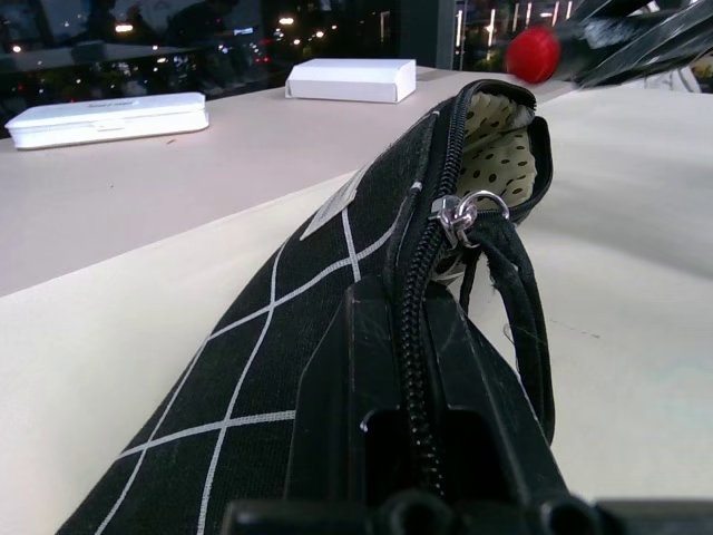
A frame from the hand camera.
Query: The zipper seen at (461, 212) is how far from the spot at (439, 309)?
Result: 1.0 inches.
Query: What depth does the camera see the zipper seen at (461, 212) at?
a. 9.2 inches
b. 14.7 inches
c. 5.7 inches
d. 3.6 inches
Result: d
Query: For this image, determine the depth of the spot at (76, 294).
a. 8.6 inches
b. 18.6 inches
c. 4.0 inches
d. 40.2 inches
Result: a
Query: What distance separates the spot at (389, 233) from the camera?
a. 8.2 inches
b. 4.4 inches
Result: b
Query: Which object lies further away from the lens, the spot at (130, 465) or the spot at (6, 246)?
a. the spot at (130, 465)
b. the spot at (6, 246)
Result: b
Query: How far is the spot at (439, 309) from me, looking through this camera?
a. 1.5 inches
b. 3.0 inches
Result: b
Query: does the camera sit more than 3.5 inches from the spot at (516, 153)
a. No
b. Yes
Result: b
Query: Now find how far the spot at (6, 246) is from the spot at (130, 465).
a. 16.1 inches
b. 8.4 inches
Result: b
